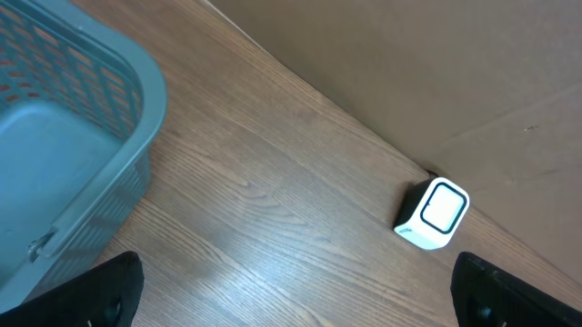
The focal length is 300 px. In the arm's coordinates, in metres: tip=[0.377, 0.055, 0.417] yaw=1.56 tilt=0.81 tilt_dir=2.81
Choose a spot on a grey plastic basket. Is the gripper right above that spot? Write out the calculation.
Grey plastic basket: at (84, 100)
Spot straight below the gripper: (209, 258)
Offset right in the image ≈ -0.190 m
Offset up in the image ≈ 0.204 m
Image right, in the arm's axes = (cos(yaw), sin(yaw)) = (cos(1.56), sin(1.56)) = (0.011, 1.000)
Image up, in the arm's axes = (-sin(yaw), cos(yaw)) = (-1.000, 0.011)
Move = offset right * image right + offset up * image up = -0.190 * (0.011, 1.000) + 0.204 * (-1.000, 0.011) = (-0.206, -0.188) m
Goal = tip + move = (0.377, 0.055) + (-0.206, -0.188) = (0.171, -0.133) m
Length of the move = sqrt((-0.206)^2 + (-0.188)^2) = 0.279 m
Lined up (within 0.02 m)? 0.279 >= 0.02, so no
